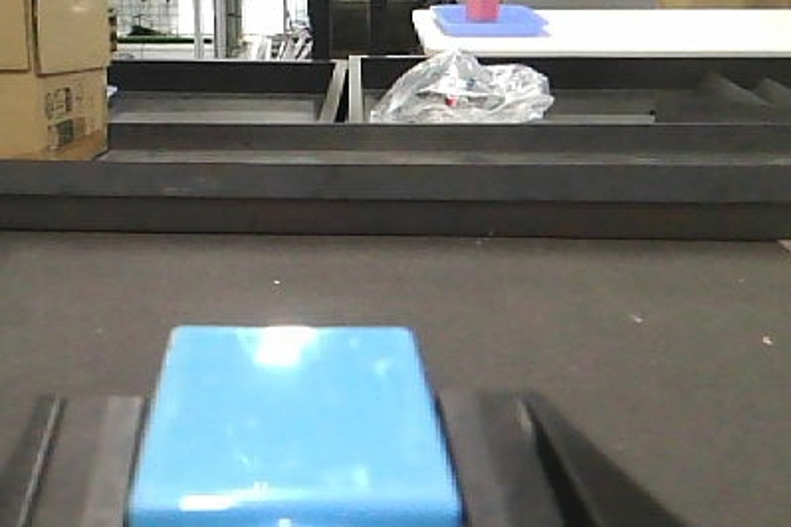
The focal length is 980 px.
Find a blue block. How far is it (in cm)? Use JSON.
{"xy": [296, 508], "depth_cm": 8.4}
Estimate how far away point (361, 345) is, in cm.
11.1
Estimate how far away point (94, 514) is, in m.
0.09
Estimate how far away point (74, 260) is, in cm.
92.0
